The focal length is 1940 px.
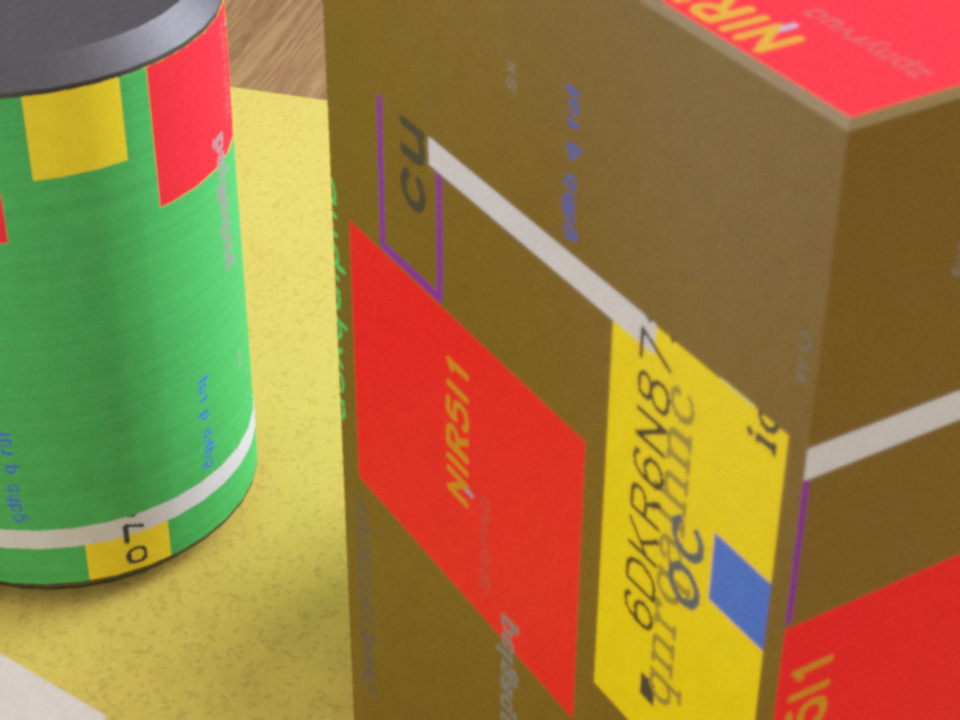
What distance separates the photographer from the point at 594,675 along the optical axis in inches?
9.24

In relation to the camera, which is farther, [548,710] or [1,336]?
[1,336]

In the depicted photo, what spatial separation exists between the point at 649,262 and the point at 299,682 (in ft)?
0.57

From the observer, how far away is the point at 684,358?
195mm

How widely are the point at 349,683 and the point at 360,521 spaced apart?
0.220ft

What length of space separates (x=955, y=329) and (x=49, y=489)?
207mm

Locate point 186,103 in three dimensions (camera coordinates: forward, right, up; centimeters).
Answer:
(32.6, -4.9, 4.3)

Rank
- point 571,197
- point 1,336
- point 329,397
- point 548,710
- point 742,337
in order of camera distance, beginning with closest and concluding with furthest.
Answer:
1. point 742,337
2. point 571,197
3. point 548,710
4. point 1,336
5. point 329,397

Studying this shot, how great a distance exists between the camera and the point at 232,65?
198.0cm

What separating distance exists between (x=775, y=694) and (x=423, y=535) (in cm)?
8.1

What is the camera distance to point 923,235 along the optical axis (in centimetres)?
17.4

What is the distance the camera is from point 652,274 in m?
0.20

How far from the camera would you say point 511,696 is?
0.26m

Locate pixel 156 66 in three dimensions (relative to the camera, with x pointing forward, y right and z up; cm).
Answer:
(31.6, -5.3, 4.8)

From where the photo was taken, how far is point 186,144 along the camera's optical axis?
32.9cm

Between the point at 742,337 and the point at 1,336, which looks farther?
the point at 1,336

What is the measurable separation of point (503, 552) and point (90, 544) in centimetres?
13.3

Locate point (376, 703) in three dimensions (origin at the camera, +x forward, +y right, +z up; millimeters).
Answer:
(307, -16, -54)

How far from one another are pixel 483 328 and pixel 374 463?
0.05 m

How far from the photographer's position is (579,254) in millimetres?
208

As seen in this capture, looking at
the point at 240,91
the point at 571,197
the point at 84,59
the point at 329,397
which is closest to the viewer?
the point at 571,197

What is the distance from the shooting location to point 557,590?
237 mm

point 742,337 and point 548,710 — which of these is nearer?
point 742,337
